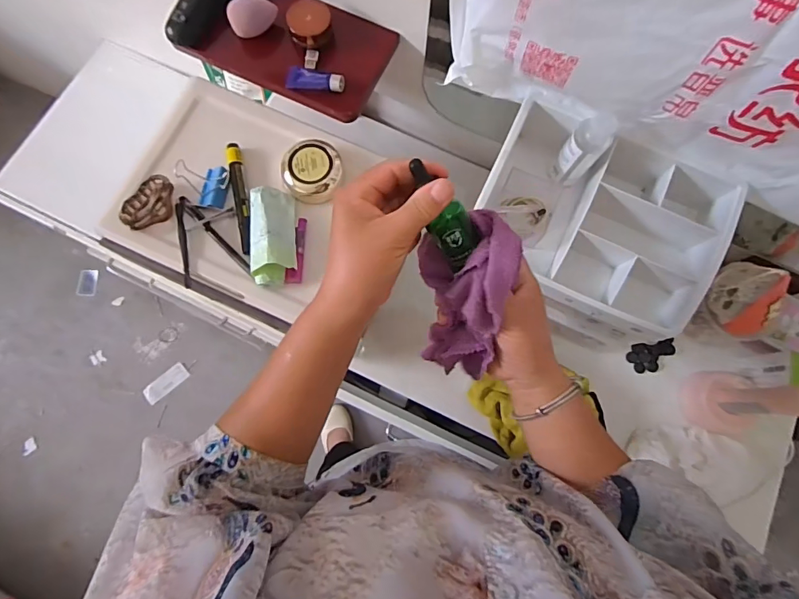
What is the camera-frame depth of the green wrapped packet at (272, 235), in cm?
51.1
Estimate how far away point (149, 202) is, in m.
0.51
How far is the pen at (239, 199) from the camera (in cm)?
52.8
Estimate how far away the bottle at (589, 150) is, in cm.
52.9
